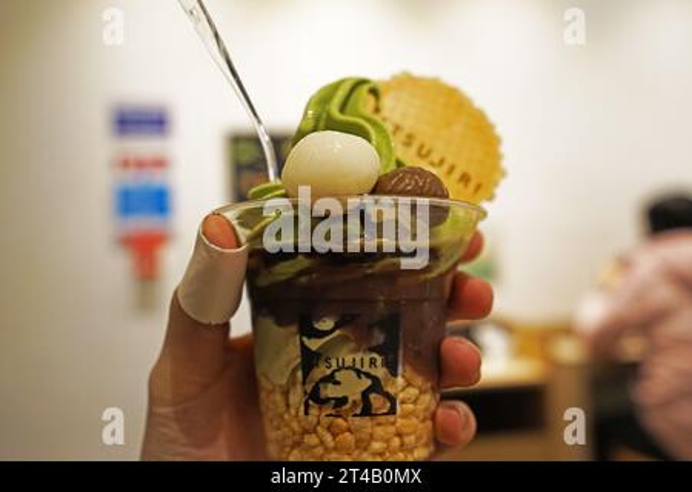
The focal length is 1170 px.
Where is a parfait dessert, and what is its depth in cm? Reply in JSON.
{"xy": [363, 266], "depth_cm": 40.5}
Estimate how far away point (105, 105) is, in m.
0.54
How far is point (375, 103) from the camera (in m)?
0.44
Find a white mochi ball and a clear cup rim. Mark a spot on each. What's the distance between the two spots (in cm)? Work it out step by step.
White mochi ball: at (331, 165), depth ≈ 38.8 cm
Clear cup rim: at (296, 202), depth ≈ 39.3 cm
Difference across the image ≈ 1.7 cm
Depth difference = 39.3 - 38.8 = 0.5 cm
Total distance = √(difference across the image² + depth difference²) = √(1.7² + 0.5²) = 1.8 cm
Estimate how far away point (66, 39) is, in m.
0.49
